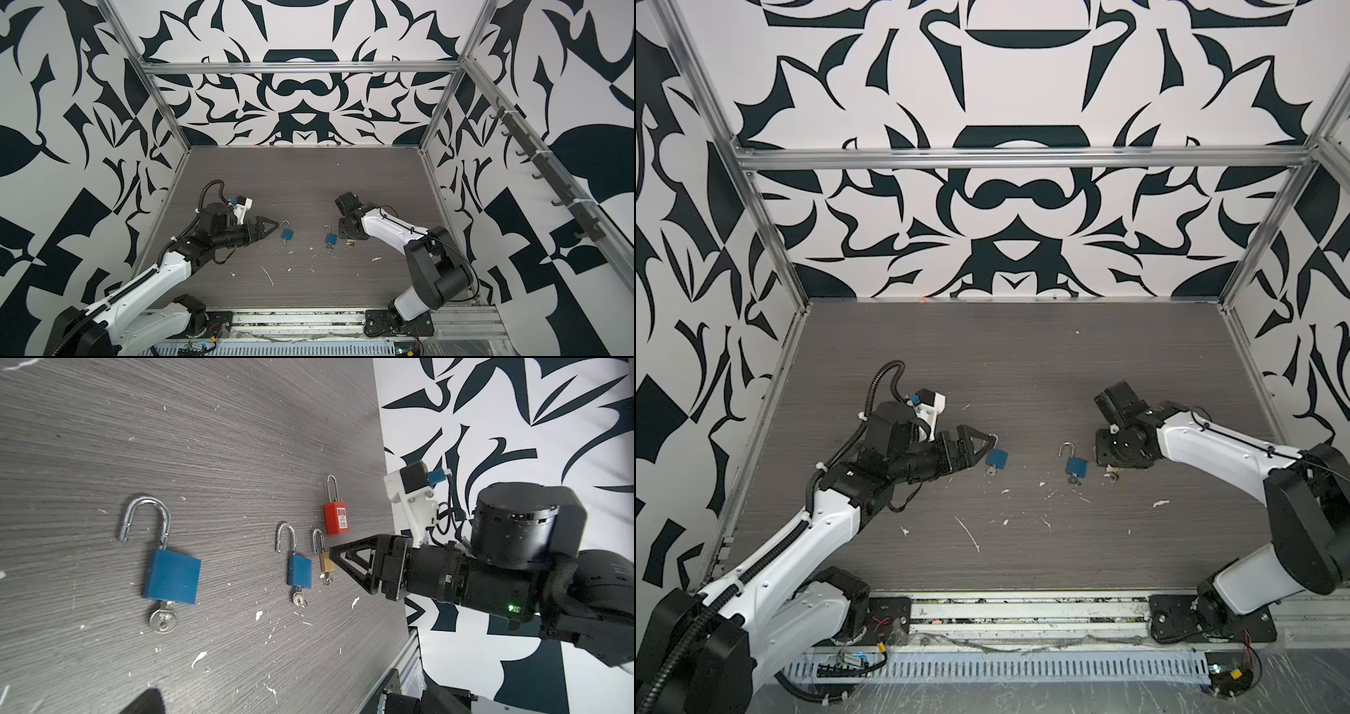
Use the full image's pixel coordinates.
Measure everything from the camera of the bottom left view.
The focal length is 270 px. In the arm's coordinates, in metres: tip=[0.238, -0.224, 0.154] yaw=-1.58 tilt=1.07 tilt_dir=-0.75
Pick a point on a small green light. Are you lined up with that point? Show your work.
Small green light: pixel (510, 608)
Going straight down, the gripper lands at: (288, 707)
Offset right in the picture ≈ 0.252 m
Offset up in the picture ≈ 0.038 m
Picture right, in the arm's axes = (cos(yaw), sin(yaw)) = (cos(-1.58), sin(-1.58)) = (-0.009, -1.000)
Picture up, in the arm's axes = (-sin(yaw), cos(yaw)) = (1.000, -0.009)
Move = offset right · picture right + offset up · picture up = 0.252 · (-0.009, -1.000) + 0.038 · (1.000, -0.009) = (0.036, -0.252) m
Goal = tip + move = (0.238, -0.224) + (0.036, -0.252) = (0.274, -0.476) m
Distance to move = √(0.036² + (-0.252)²) = 0.255 m
Lined up (within 0.02 m)? 0.255 ≥ 0.02, so no
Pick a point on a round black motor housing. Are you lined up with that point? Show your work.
Round black motor housing: pixel (519, 522)
Going straight down, the gripper lands at: (288, 707)
Offset right in the picture ≈ 0.192 m
Offset up in the picture ≈ 0.099 m
Picture right, in the arm's axes = (cos(yaw), sin(yaw)) = (cos(-1.58), sin(-1.58)) = (-0.009, -1.000)
Picture up, in the arm's axes = (-sin(yaw), cos(yaw)) = (1.000, -0.009)
Move = offset right · picture right + offset up · picture up = 0.192 · (-0.009, -1.000) + 0.099 · (1.000, -0.009) = (0.097, -0.193) m
Goal = tip + move = (0.238, -0.224) + (0.097, -0.193) = (0.335, -0.417) m
Distance to move = √(0.097² + (-0.193)²) = 0.216 m
Lined up (within 0.02 m)? 0.216 ≥ 0.02, so no
